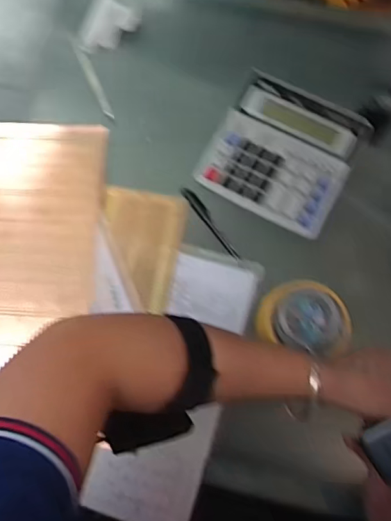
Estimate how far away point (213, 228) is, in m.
0.611
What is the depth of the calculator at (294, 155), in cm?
62.0
